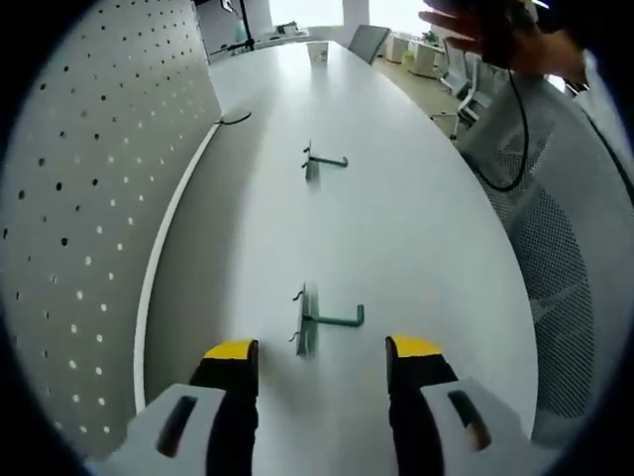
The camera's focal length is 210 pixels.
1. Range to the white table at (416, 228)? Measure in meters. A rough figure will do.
0.16
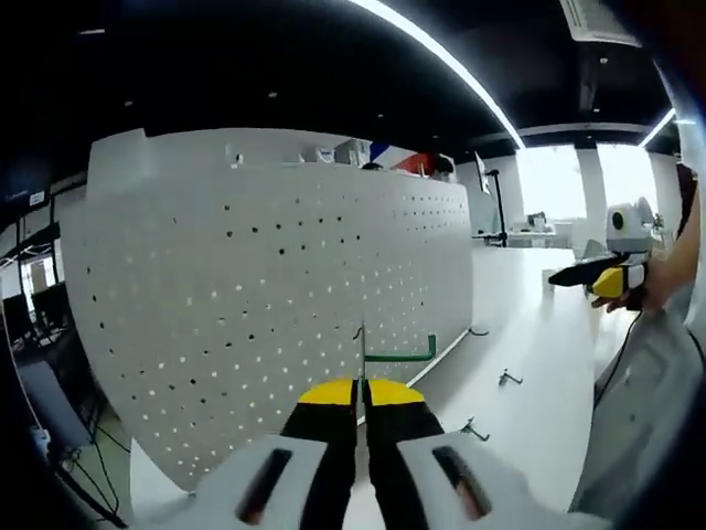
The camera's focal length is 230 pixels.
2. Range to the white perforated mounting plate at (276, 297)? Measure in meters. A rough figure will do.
0.23
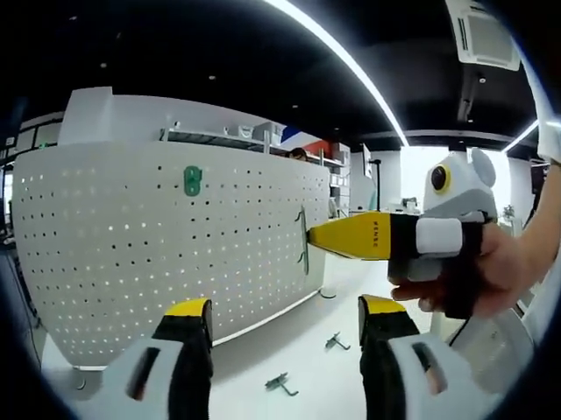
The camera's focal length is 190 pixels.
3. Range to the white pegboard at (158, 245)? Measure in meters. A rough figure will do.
0.22
